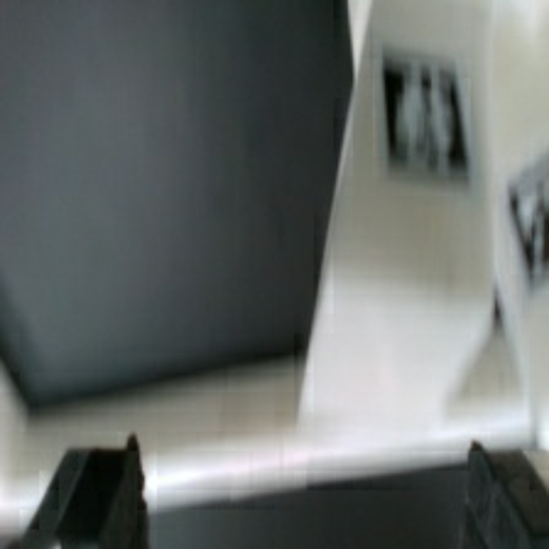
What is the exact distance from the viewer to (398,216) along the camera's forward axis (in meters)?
0.088

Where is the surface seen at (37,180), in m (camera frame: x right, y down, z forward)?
(-0.127, -0.027, 0.206)

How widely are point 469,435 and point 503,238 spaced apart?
11.2 centimetres

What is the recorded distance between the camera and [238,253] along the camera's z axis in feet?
0.730

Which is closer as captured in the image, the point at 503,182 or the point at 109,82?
the point at 503,182

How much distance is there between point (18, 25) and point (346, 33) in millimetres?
147

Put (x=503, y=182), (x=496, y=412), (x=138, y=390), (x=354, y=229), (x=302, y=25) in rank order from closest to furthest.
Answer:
(x=354, y=229), (x=503, y=182), (x=302, y=25), (x=496, y=412), (x=138, y=390)

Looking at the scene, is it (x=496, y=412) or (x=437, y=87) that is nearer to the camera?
(x=437, y=87)

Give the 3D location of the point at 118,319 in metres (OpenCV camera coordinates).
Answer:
(-0.101, 0.018, 0.245)

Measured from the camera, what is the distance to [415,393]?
9.8cm

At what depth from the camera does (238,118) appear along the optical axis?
190mm

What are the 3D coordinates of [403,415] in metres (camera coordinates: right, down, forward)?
(0.033, 0.022, 0.103)

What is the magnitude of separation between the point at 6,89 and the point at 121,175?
0.056m

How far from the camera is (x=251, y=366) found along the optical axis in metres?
0.259

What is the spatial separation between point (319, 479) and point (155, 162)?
192mm

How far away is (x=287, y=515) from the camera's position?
335mm

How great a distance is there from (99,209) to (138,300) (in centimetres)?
4.1

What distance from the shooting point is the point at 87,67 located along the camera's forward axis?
0.594 feet

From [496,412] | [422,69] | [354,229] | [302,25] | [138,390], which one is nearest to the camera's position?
[354,229]

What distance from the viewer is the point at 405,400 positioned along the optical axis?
3.95 inches

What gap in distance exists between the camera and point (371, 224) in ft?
0.282

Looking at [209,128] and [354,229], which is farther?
[209,128]

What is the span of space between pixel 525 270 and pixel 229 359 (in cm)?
17.4
